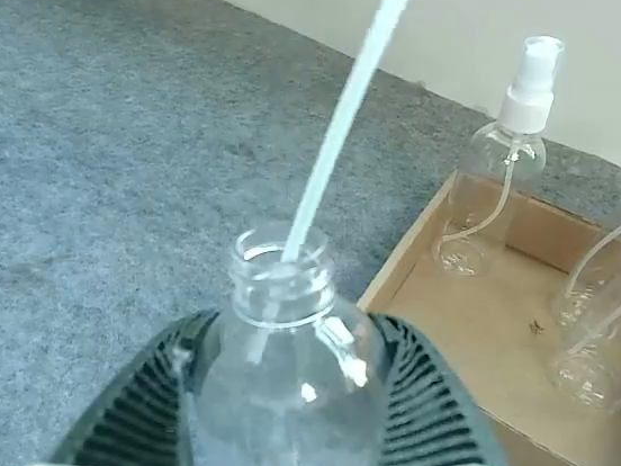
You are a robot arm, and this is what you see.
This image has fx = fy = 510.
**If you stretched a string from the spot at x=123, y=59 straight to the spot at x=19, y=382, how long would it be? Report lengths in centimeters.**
The distance is about 33.1 centimetres.

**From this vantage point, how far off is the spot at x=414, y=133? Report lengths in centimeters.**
About 43.2 centimetres.

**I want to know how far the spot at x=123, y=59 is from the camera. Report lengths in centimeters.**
47.3 centimetres or so.

